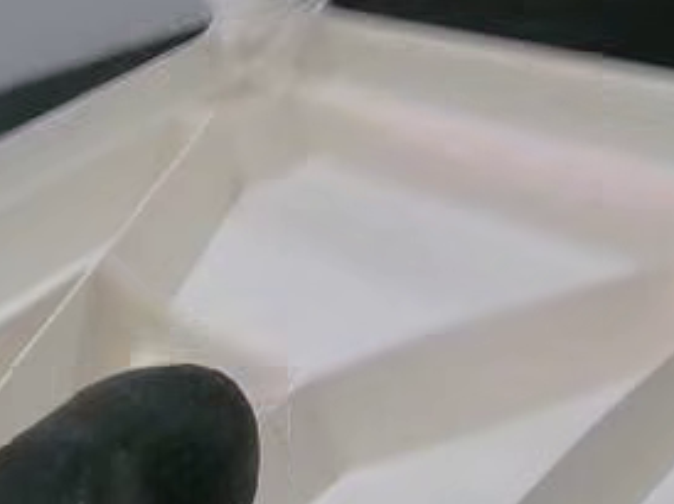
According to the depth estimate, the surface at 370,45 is 16.0 inches from the camera.
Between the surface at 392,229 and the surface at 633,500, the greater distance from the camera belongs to the surface at 392,229.
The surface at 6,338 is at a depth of 12.6 inches.
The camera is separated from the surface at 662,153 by 12.1 inches.
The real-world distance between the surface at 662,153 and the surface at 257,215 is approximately 5.4 inches.
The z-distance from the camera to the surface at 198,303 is 12.4 inches.
